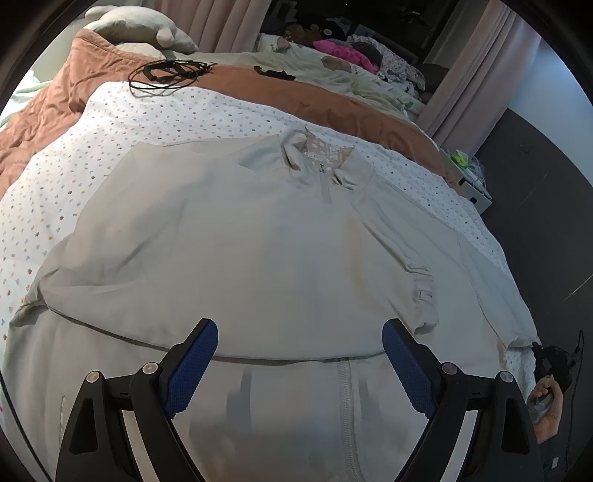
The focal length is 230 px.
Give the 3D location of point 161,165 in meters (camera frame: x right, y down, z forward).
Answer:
(-0.185, -0.125, 0.250)

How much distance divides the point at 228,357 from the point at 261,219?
6.19 inches

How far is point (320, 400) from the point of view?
0.160 metres

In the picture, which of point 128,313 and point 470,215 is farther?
point 470,215

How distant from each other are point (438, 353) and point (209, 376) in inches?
10.01

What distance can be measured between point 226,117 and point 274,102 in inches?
5.34

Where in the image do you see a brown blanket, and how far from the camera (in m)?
(322, 96), 0.492 m

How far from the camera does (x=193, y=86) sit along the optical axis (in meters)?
0.390

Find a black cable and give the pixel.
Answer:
(166,72)

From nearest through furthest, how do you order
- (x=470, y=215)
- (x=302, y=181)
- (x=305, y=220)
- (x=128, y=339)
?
(x=128, y=339) → (x=305, y=220) → (x=302, y=181) → (x=470, y=215)

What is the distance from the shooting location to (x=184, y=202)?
0.231 metres

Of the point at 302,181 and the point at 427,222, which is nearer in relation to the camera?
the point at 302,181

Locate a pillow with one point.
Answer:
[141,26]

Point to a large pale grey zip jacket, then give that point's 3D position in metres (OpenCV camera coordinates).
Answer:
(259, 252), at (-0.039, -0.005, 0.231)

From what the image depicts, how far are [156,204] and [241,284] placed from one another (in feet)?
0.436

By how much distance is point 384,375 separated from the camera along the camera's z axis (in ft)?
0.619

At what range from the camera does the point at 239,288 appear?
201 mm

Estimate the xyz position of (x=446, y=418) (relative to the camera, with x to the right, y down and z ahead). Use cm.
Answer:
(4.4, 4.8, 4.4)

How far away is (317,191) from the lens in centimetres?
33.2

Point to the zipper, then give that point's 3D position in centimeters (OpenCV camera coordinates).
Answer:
[346, 415], at (4.2, 13.3, 15.7)

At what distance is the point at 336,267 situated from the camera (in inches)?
10.07

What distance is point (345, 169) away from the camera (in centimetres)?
40.1

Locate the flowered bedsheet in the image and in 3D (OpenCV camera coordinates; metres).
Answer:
(155, 118), at (-0.295, -0.289, 0.340)
